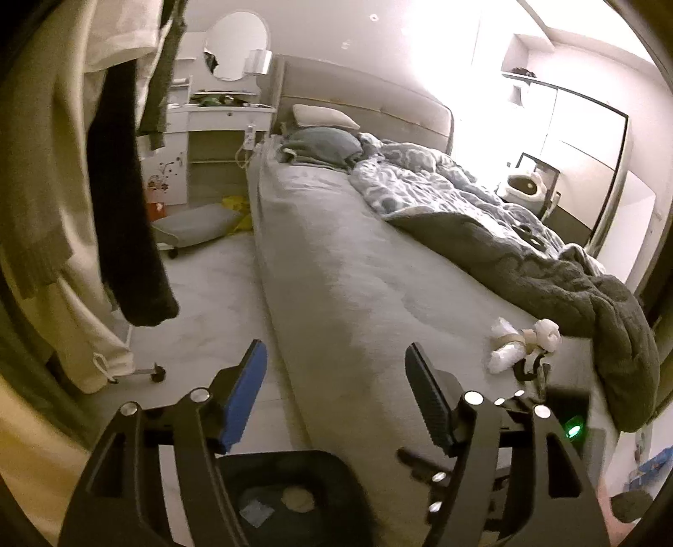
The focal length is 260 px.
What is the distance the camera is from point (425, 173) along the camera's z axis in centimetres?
131.8

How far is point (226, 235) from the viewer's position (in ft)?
4.12

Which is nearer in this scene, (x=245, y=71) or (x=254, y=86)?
(x=245, y=71)

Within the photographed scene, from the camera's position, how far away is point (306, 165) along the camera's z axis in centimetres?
100.1

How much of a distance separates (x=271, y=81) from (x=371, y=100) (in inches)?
26.82

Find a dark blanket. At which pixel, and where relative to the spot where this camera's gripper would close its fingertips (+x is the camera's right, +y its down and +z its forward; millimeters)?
[547,269], offset (552, -56, 371)

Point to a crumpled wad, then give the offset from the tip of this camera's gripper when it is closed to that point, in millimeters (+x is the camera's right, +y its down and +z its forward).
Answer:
(298, 499), offset (-79, 443, 272)

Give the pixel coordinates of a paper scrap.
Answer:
[255, 512]

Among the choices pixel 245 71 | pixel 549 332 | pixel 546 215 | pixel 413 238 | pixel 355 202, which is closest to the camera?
pixel 549 332

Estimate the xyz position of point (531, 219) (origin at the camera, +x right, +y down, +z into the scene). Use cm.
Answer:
(109.0, -32.1, 109.5)

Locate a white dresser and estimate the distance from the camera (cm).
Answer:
(219, 122), 111.7 cm

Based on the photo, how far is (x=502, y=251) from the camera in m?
0.47

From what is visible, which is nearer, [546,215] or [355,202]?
[355,202]

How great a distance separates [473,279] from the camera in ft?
1.63

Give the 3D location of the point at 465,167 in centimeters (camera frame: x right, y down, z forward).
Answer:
(96.2, -81.6, 160.7)

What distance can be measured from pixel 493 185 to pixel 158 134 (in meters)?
2.44

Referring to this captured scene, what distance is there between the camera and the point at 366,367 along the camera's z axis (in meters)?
0.33

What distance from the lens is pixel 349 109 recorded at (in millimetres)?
1431

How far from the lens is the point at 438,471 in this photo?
0.430 ft

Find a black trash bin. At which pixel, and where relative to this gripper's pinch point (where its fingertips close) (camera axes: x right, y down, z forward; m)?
(337, 497), offset (0.005, 0.348, 0.201)

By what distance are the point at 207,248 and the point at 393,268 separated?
97.6cm

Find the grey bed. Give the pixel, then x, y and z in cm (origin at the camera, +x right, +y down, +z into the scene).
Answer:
(358, 261), at (4.4, -3.1, 47.8)

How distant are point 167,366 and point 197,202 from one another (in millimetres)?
1154
